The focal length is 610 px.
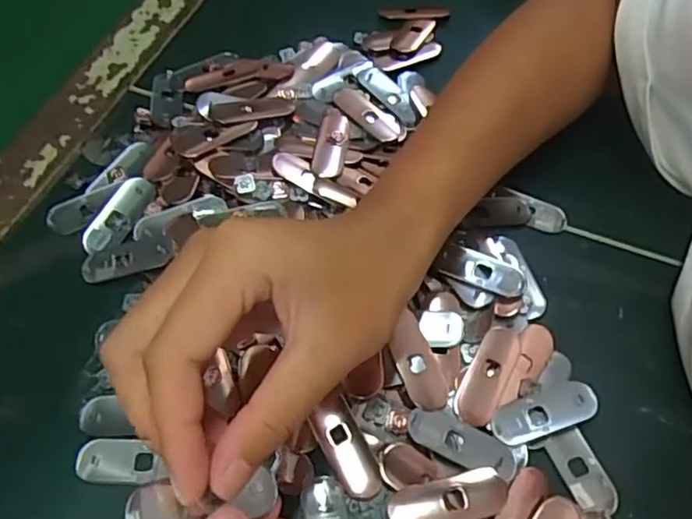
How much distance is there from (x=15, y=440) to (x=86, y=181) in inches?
5.70

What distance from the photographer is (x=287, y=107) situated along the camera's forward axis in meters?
0.366

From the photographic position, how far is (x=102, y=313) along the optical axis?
0.302 metres

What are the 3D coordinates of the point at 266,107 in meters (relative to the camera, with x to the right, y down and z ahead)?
(-0.047, -0.090, 0.361)

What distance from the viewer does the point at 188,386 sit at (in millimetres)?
182

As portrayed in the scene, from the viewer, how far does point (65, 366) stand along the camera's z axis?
0.289m

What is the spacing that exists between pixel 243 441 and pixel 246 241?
0.207ft

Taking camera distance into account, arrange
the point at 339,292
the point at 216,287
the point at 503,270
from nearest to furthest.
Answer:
the point at 216,287 → the point at 339,292 → the point at 503,270

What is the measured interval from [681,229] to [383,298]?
210 mm

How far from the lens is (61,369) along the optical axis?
0.288m

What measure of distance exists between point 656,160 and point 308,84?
0.678 ft

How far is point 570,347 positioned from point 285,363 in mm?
164

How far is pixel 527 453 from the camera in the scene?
0.267 meters

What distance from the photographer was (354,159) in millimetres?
348

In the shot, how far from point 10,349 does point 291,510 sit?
156 mm

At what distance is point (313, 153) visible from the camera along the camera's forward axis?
0.347m

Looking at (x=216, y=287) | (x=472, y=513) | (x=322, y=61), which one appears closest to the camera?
(x=216, y=287)

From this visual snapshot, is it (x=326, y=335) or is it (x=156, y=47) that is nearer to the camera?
(x=326, y=335)

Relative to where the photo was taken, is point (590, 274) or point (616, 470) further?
point (590, 274)

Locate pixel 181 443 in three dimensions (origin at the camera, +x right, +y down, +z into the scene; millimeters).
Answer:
(-49, 54, 180)

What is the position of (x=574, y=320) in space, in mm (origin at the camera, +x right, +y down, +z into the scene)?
(116, 31, 307)

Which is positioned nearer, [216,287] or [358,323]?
[216,287]

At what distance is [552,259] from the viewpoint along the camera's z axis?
328mm
